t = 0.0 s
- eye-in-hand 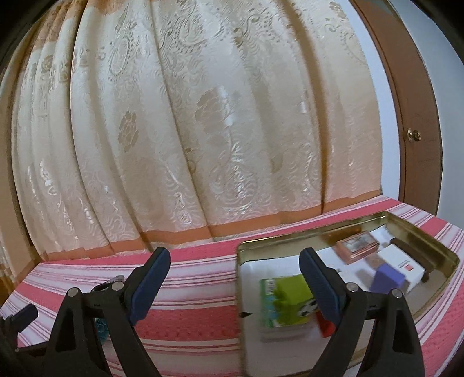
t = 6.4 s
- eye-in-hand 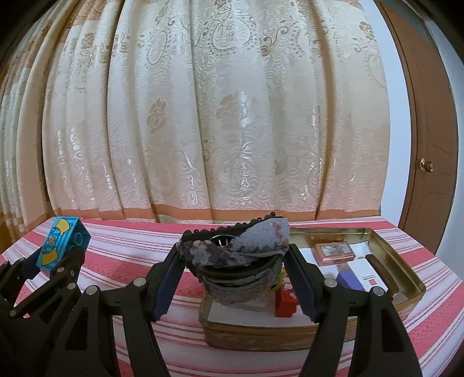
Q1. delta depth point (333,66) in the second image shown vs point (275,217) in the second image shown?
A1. Just about 164 millimeters.

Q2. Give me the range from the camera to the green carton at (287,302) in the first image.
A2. I'd say 124 millimeters.

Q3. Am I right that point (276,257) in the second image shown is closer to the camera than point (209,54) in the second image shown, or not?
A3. Yes

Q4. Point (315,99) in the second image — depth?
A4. It's 324 millimeters away.

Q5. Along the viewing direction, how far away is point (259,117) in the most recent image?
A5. Roughly 349 millimeters from the viewpoint.

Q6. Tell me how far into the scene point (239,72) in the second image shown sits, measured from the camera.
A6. 310 millimeters from the camera.

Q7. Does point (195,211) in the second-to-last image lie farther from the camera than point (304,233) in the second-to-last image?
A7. Yes

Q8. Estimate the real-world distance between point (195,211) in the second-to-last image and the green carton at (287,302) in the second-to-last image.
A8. It's about 262 millimeters.

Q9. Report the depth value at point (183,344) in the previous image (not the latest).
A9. It's roughly 145 millimeters from the lens.

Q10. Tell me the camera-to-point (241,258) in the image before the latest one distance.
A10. I'd say 252 millimeters.

